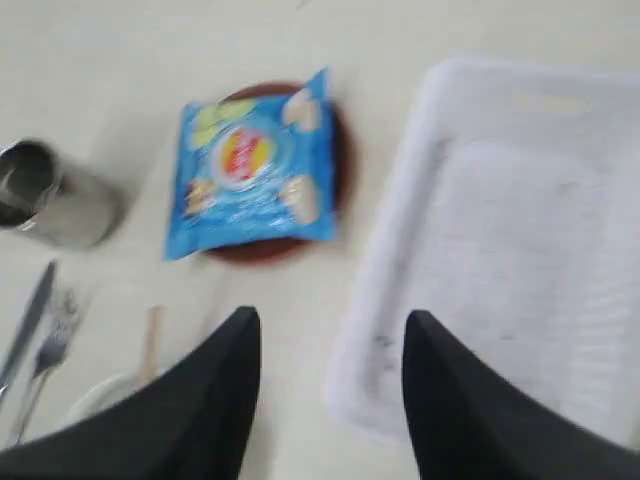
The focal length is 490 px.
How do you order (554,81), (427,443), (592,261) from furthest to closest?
(592,261) > (554,81) > (427,443)

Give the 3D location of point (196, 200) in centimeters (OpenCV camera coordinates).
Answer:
(-9.0, -1.4, 36.1)

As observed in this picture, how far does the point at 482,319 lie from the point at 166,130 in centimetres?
30.4

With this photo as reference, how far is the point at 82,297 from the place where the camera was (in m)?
0.411

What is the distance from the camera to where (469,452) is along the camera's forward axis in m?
0.073

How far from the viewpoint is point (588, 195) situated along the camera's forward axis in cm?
35.0

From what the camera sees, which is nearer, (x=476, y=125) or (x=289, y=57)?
(x=476, y=125)

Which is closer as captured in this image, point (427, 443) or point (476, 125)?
point (427, 443)

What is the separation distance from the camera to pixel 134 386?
0.355m

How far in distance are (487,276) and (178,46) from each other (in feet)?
1.105

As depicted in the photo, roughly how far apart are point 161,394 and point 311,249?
307mm

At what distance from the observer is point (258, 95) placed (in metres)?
0.400

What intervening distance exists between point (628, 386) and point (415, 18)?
31.4cm

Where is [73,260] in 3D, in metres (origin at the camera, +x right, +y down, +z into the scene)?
(-0.209, 0.035, 0.422)

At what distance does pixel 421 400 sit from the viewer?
0.101 meters

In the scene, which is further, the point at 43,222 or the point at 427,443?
the point at 43,222

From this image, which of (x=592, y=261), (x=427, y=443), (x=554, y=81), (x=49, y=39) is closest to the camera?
(x=427, y=443)

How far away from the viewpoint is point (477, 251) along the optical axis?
0.355 meters

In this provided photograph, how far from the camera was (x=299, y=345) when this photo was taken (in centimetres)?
36.6

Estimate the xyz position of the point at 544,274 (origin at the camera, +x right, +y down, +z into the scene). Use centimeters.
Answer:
(15.5, 3.8, 34.3)

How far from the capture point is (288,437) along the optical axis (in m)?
0.351

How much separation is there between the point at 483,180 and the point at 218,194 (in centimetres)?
19.5

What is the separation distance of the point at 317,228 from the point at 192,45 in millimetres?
231
